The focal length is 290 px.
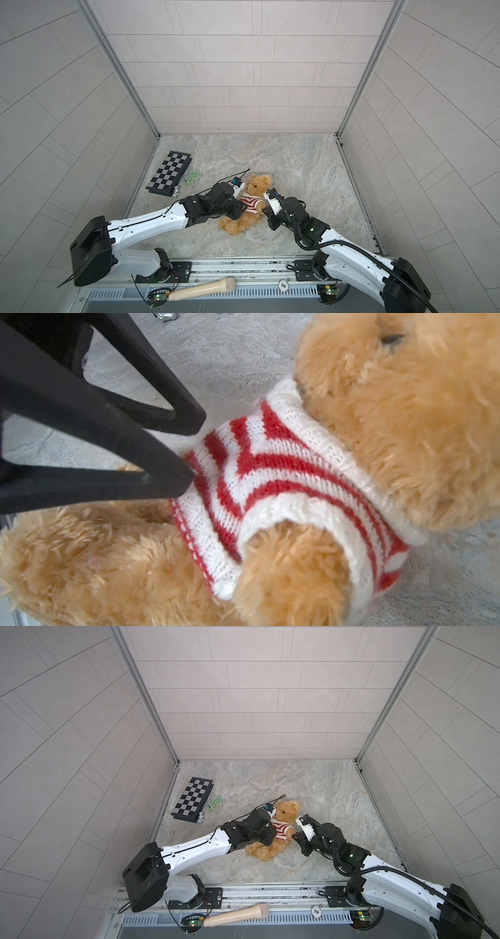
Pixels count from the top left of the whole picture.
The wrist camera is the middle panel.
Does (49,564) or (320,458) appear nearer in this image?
(320,458)

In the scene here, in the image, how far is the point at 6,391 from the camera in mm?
79

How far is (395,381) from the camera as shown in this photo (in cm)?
8.8

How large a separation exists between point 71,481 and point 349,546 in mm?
94

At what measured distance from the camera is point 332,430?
0.107 m

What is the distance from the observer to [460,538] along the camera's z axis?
178 mm

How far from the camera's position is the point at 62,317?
0.408 feet

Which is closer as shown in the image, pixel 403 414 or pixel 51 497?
pixel 403 414

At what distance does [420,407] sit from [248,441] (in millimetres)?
69

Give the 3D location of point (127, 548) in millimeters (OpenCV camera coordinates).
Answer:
(-52, 32, 138)

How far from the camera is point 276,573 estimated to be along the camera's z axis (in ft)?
0.278

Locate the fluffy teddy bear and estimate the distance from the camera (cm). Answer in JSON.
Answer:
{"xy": [454, 402], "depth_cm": 7.5}

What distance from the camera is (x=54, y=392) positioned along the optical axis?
8.4 cm

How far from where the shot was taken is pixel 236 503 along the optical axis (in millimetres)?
116

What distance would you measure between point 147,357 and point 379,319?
0.309 ft

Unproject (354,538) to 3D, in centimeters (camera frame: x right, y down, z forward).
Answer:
(3.3, 2.0, 8.6)

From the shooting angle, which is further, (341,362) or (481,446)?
(341,362)

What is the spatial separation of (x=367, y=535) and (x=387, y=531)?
0.62 inches
